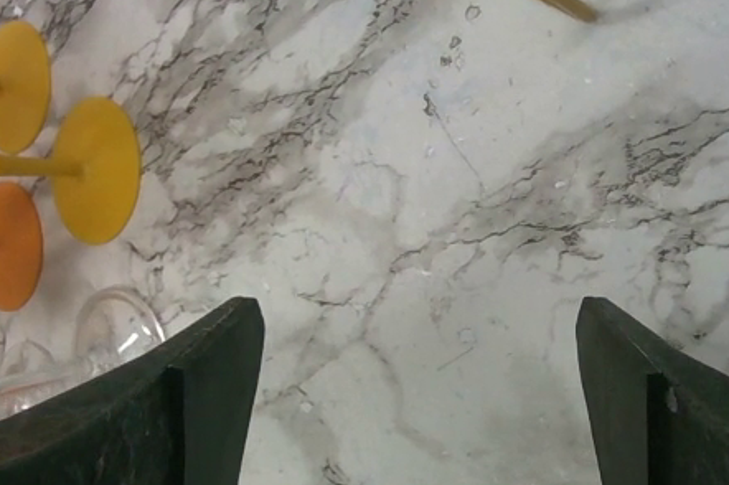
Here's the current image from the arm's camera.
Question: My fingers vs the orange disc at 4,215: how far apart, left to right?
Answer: left: 247 millimetres

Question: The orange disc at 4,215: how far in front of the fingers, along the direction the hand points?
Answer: 183 millimetres

